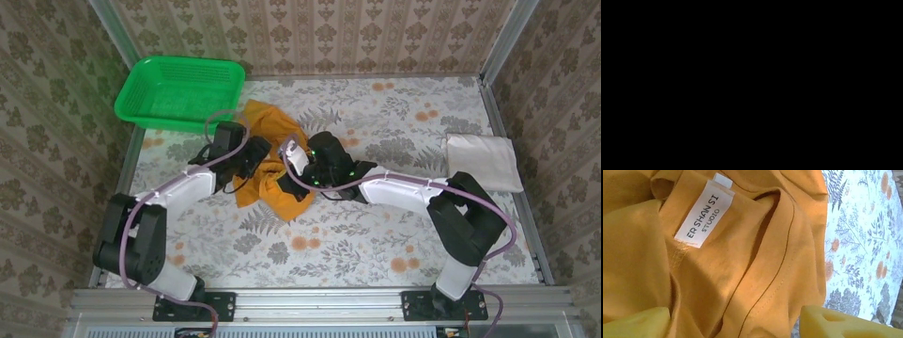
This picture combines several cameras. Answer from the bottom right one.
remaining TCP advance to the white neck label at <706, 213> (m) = 0.056
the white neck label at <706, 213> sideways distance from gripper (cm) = left 1.5
